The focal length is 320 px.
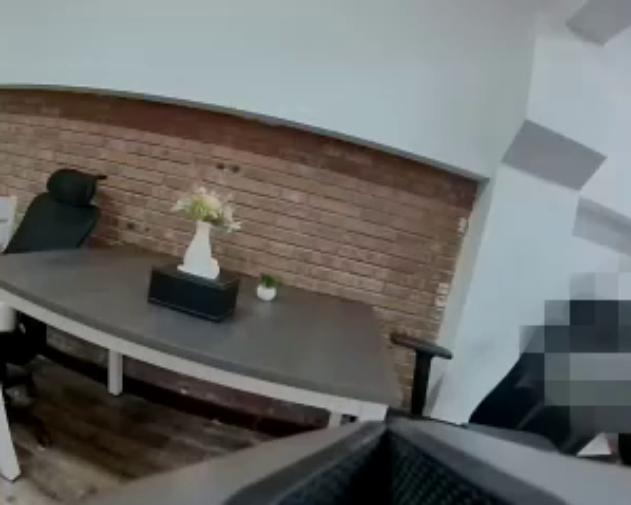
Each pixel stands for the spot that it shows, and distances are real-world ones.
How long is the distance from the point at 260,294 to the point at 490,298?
879 millimetres

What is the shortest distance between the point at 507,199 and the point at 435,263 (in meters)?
0.417

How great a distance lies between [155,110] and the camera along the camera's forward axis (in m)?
1.432

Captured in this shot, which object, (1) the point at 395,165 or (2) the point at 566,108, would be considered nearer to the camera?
(2) the point at 566,108

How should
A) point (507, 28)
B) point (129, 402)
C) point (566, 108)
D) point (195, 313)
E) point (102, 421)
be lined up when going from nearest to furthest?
point (195, 313) → point (566, 108) → point (507, 28) → point (102, 421) → point (129, 402)

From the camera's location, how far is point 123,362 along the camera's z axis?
1.505m

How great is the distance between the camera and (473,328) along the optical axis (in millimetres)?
1138

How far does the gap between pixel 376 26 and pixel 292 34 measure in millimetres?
353

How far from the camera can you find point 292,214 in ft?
4.564

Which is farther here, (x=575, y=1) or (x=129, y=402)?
(x=129, y=402)

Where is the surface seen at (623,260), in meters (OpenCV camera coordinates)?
(1.594, 0.024, 1.189)

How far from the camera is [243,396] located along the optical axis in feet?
4.744

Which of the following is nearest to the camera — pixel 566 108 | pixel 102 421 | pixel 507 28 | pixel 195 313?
pixel 195 313

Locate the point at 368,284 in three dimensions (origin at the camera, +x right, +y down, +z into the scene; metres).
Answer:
(0.228, 0.139, 1.372)

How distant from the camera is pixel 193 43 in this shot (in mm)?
1267

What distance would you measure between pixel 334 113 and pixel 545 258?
104.8cm

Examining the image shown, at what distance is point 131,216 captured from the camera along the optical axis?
4.802ft

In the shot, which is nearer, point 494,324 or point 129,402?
point 494,324

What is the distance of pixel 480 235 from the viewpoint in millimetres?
1156

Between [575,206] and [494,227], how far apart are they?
1.316 feet

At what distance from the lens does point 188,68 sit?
1275 millimetres

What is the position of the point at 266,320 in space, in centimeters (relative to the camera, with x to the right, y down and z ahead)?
(-13.9, 18.9, 89.7)

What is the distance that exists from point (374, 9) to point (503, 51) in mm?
592
